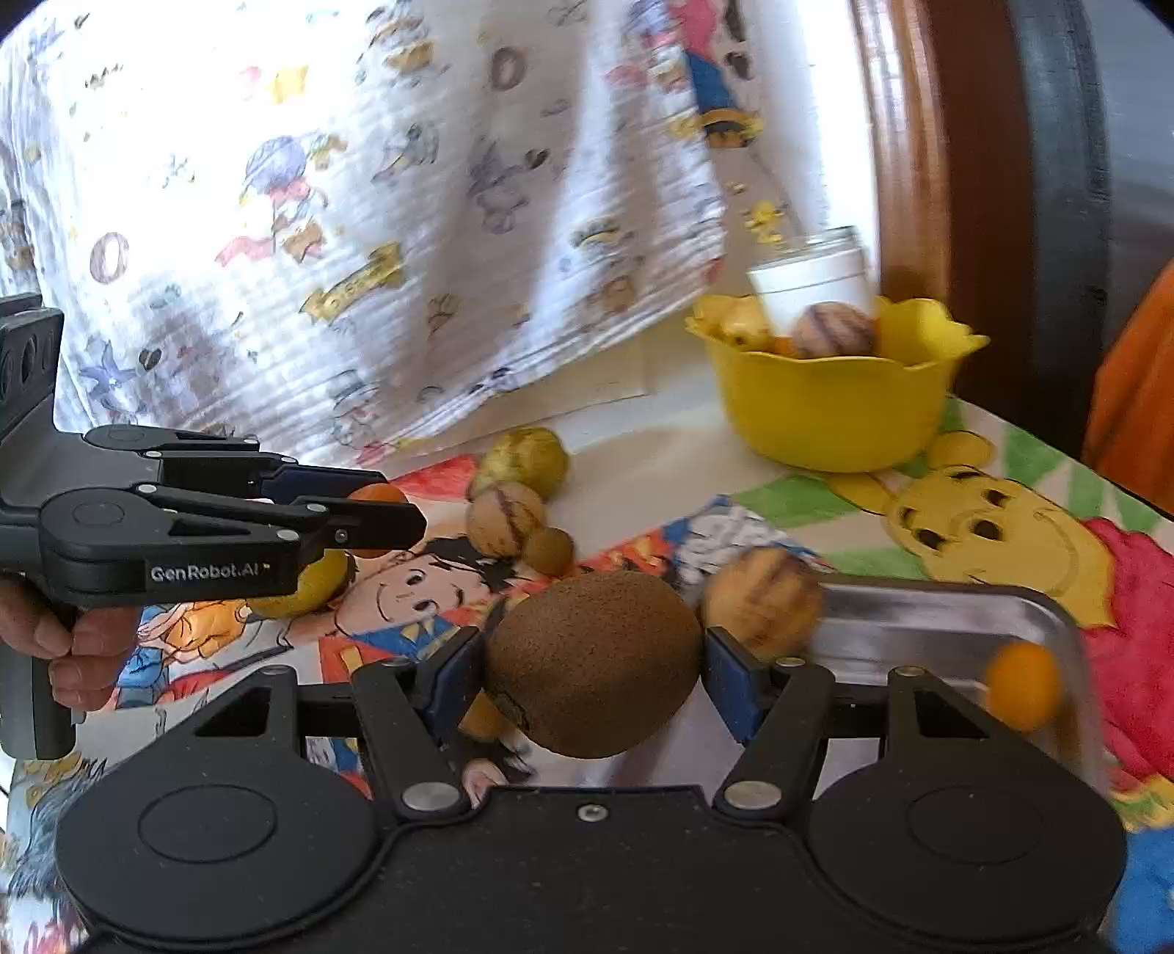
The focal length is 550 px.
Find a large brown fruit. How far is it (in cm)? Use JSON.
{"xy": [596, 660], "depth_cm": 12.1}
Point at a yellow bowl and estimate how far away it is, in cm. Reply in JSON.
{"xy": [837, 415], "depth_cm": 30.1}
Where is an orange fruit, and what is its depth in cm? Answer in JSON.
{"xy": [1025, 687], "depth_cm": 15.1}
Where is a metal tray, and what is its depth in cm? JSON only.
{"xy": [878, 624], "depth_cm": 23.2}
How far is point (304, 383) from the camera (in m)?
0.312
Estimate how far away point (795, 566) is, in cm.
21.5
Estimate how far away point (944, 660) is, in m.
0.203
